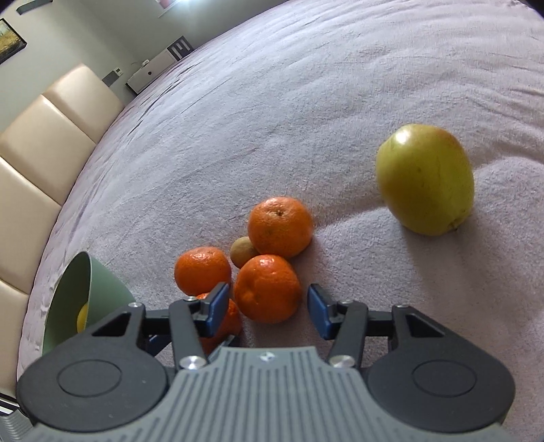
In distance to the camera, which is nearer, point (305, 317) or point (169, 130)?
point (305, 317)

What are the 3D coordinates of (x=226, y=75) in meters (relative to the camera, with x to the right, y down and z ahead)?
(-0.101, -0.374, 0.537)

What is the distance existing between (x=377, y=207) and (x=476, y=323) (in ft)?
0.36

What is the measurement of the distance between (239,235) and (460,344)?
0.20 metres

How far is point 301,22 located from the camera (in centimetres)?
54.1

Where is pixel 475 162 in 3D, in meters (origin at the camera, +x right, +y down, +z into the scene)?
(0.157, -0.050, 0.141)

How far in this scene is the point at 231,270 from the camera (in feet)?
0.67

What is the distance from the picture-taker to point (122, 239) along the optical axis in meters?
0.36

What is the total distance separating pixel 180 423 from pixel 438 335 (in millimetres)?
78

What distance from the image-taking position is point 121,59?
156.9cm

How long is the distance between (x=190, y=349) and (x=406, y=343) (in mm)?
62

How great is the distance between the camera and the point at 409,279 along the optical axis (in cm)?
13.6

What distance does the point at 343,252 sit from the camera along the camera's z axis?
0.17 metres

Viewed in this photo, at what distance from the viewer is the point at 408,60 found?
233 mm

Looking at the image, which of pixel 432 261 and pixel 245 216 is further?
pixel 245 216

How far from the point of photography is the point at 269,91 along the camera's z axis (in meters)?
0.36

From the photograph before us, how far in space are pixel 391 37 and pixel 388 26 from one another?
7.0cm

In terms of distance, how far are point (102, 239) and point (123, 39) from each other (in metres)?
2.28

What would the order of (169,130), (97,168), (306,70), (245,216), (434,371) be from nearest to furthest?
(434,371) < (245,216) < (306,70) < (169,130) < (97,168)

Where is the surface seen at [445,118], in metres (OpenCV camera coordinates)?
(0.157, -0.097, 0.169)

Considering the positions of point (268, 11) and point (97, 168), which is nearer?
point (97, 168)

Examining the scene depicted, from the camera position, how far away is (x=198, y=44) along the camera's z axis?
168.9 cm

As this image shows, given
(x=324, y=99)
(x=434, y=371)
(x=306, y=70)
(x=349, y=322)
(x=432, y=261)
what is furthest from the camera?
(x=306, y=70)
